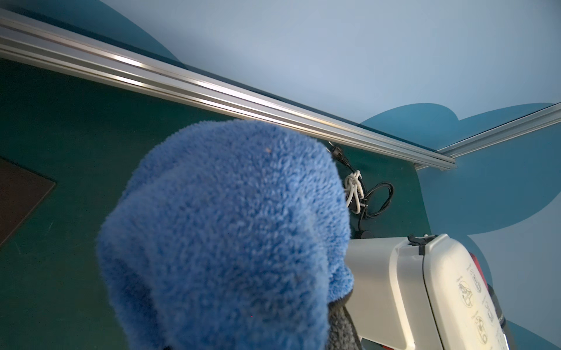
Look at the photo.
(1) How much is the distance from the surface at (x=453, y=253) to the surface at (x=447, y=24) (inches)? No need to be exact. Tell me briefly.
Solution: Somewhere around 11 in.
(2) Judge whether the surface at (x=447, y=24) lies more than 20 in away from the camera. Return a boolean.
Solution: false
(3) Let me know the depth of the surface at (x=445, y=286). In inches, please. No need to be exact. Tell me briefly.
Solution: 7 in, roughly.
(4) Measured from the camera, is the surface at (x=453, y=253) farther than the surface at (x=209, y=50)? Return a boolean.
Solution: false
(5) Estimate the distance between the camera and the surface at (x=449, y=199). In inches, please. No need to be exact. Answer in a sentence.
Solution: That's 25 in.
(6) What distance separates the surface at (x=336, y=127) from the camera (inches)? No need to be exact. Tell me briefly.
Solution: Close to 16 in.
